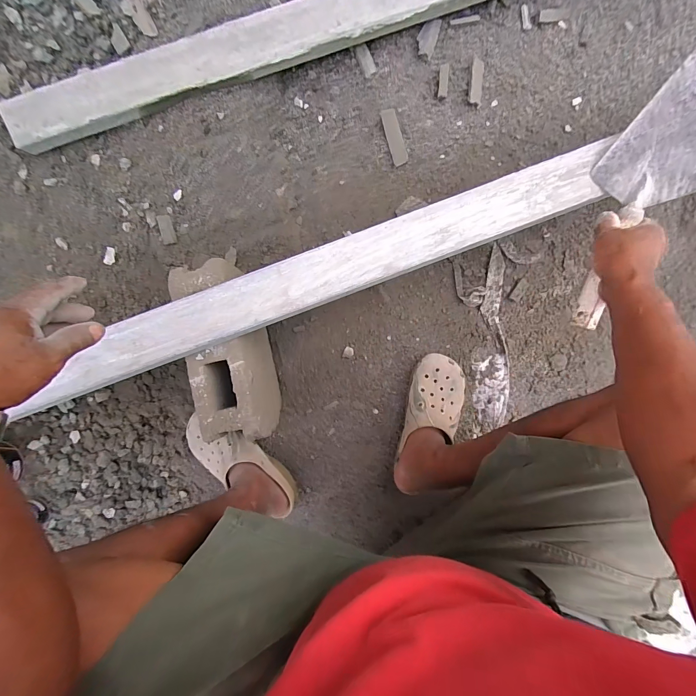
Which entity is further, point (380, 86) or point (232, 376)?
point (380, 86)

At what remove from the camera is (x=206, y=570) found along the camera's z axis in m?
0.358

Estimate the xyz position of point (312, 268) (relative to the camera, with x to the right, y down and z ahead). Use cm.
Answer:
(-5.2, -11.8, 49.6)

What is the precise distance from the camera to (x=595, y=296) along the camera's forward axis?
0.450 metres

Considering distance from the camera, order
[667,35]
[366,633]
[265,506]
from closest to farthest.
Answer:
[366,633] < [265,506] < [667,35]

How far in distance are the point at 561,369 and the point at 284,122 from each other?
77.9cm

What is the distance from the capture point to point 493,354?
0.709 metres

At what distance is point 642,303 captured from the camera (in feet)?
1.163

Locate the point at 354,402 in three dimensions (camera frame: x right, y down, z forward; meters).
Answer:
(0.014, 0.117, 0.719)

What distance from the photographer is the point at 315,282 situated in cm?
49.5

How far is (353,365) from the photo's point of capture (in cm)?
71.3

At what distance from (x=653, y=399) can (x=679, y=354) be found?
0.051 m

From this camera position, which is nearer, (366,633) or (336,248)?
(366,633)

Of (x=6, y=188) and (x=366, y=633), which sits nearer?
(x=366, y=633)

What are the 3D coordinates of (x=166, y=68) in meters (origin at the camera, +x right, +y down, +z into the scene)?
(-0.341, -0.524, 0.630)

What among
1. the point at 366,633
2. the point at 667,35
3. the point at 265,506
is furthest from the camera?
the point at 667,35

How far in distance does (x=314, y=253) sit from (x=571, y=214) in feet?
1.871

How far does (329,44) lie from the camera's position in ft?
2.085

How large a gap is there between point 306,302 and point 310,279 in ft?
0.113

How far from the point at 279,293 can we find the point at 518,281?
511mm

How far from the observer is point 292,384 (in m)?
0.721

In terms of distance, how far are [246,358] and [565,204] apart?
54.6 cm

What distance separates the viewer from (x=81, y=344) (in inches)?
12.43
